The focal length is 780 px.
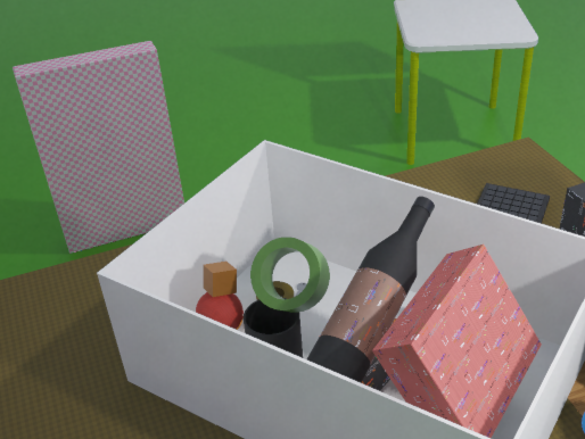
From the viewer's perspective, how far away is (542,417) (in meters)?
0.942

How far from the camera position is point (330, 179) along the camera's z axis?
4.276 feet

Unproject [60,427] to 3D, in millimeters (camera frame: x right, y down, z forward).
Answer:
(-337, 304, 1157)

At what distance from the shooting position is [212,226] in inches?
50.53

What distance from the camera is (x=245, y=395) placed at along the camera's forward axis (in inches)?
41.25

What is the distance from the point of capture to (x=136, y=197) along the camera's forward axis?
2.465 metres

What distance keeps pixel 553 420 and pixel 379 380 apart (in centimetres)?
25.2

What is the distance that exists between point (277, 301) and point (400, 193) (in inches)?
10.72

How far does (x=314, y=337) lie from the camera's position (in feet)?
4.148

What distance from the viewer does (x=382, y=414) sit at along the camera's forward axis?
898 millimetres

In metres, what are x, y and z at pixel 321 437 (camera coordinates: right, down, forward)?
(0.037, 0.282, 0.999)

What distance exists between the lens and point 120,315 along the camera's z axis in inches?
44.04

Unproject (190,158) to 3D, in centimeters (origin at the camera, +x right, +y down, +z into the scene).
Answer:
(-37.2, -22.3, 290.8)

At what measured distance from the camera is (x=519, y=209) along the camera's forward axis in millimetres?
1490
